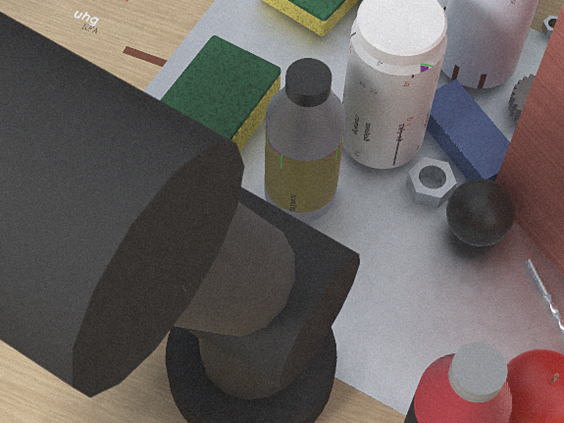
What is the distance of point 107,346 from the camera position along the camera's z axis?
0.312 metres

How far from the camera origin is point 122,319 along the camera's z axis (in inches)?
12.24

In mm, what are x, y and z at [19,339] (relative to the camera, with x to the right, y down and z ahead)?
(-74, 36, 302)

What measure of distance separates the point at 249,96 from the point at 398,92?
0.428 ft

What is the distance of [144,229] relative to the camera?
29.0 centimetres

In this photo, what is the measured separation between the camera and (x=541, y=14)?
2.971 ft

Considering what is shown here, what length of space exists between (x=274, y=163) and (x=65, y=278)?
46.9 cm

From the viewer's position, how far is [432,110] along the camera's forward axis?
0.827 metres

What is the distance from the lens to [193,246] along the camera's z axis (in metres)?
0.336

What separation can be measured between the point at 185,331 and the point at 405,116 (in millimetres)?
215

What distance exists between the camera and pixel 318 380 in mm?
705

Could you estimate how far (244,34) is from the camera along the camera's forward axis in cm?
88.6

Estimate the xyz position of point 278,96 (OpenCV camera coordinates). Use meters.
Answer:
(-0.003, -0.077, 0.715)

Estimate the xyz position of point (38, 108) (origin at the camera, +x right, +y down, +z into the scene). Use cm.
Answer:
(-6.8, -2.9, 29.7)

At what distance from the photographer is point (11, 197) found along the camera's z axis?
0.288 meters
